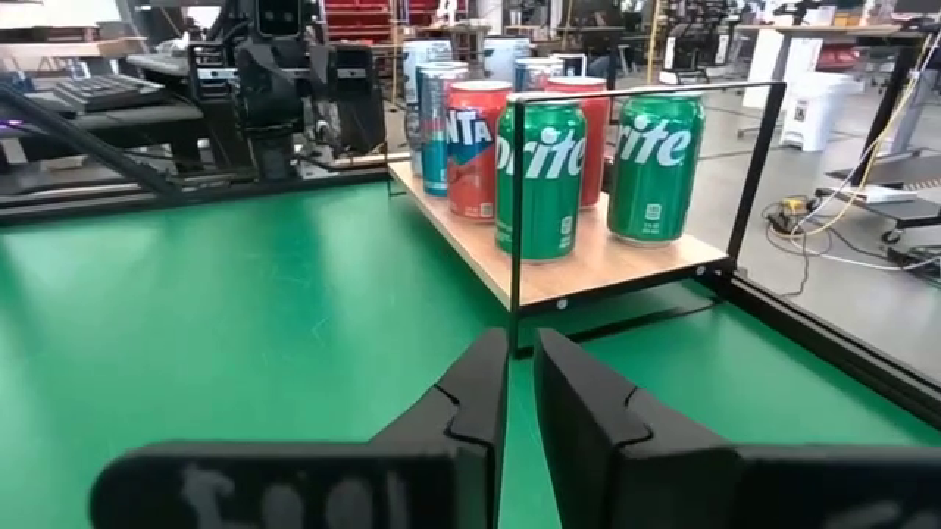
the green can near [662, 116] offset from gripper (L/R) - right 5.0 in
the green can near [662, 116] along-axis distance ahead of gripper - 10.6 in
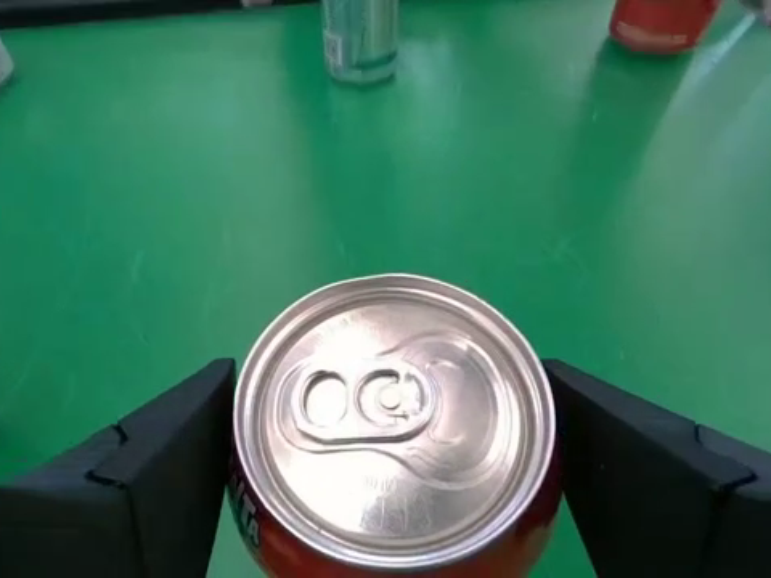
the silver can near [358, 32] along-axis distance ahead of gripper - 11.8 in
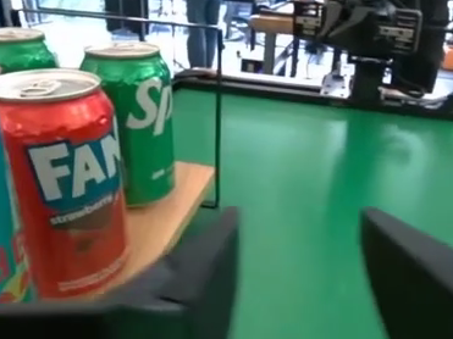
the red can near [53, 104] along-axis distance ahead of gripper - 3.5 in
